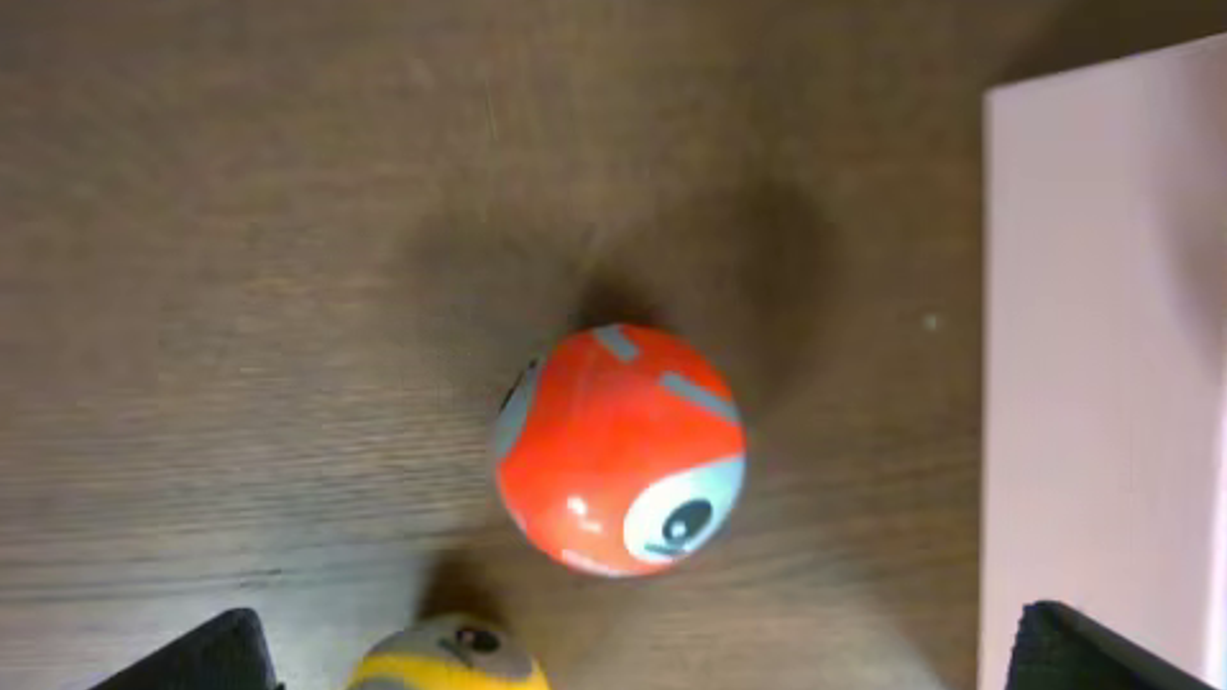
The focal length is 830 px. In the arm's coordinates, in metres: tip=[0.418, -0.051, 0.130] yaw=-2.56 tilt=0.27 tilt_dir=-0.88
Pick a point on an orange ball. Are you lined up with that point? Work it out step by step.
Orange ball: pixel (617, 445)
Where the gripper would land: (659, 447)
Error right in the picture ≈ -0.009 m
Error up in the picture ≈ 0.000 m
Picture right, in the arm's axes = (cos(yaw), sin(yaw)) = (cos(-2.56), sin(-2.56)) = (-0.836, -0.549)
Picture up, in the arm's axes = (-sin(yaw), cos(yaw)) = (0.549, -0.836)
Move = error right × picture right + error up × picture up = -0.009 × (-0.836, -0.549) + 0.000 × (0.549, -0.836) = (0.008, 0.005) m
Target = tip + move = (0.418, -0.051) + (0.008, 0.005) = (0.426, -0.046) m
Length of the move = √(0.008² + 0.005²) = 0.009 m
Lined up (within 0.02 m)? 0.009 < 0.02, so yes
